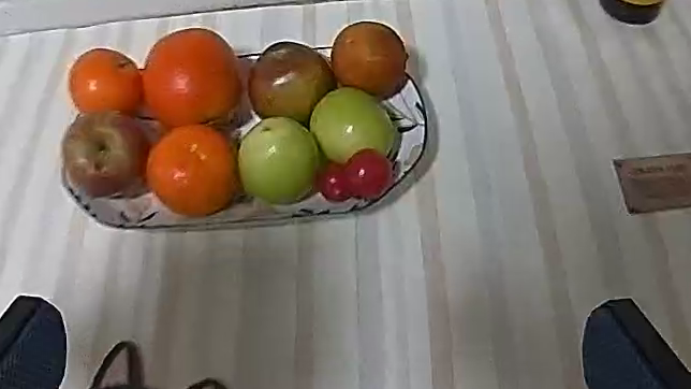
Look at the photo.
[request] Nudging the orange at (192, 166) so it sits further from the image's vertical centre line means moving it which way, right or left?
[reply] Left
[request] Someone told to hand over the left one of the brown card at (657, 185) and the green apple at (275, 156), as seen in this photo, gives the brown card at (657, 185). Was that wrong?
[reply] Yes
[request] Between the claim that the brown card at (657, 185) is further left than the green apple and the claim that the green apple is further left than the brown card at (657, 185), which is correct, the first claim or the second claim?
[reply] The second claim
